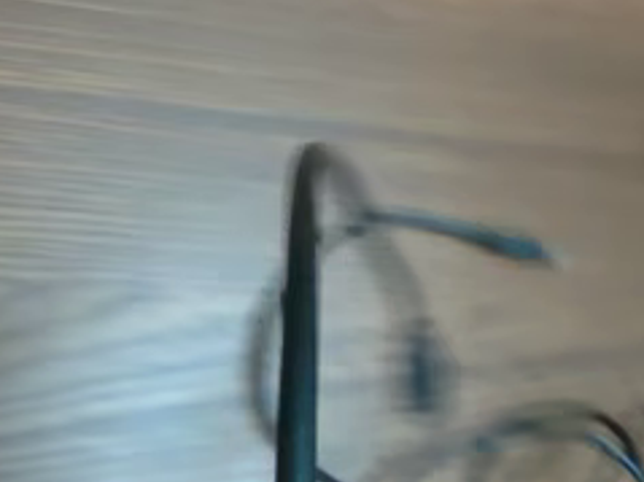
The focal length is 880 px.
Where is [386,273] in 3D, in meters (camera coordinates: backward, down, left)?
(-0.441, 0.017, -0.032)

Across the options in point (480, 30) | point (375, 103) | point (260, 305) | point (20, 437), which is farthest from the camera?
point (480, 30)

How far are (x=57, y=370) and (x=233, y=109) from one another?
15.2cm

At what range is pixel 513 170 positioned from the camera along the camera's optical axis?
481mm

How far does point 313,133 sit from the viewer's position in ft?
1.465

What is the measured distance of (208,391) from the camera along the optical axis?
0.396 metres

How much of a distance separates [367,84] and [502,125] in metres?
0.080

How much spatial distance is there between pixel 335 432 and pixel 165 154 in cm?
15.4

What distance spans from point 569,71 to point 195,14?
8.44 inches

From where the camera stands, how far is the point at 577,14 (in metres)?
0.523

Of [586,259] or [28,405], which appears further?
[586,259]

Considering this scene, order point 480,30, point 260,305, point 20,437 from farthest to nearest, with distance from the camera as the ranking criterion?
point 480,30
point 260,305
point 20,437

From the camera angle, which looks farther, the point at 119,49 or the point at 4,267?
the point at 119,49

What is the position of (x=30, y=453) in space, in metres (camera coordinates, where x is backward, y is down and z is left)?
(-0.364, 0.091, 0.124)

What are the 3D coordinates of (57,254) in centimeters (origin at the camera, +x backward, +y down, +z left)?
(-38.9, 0.7, 11.8)

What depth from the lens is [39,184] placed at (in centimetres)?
39.4

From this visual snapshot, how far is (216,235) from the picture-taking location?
416mm

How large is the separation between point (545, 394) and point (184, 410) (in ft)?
0.626

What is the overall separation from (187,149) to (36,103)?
0.071 meters

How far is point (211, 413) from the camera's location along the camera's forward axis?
39.4 centimetres

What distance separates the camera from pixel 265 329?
412 mm

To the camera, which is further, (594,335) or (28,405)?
(594,335)

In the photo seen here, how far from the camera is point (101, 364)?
383 mm
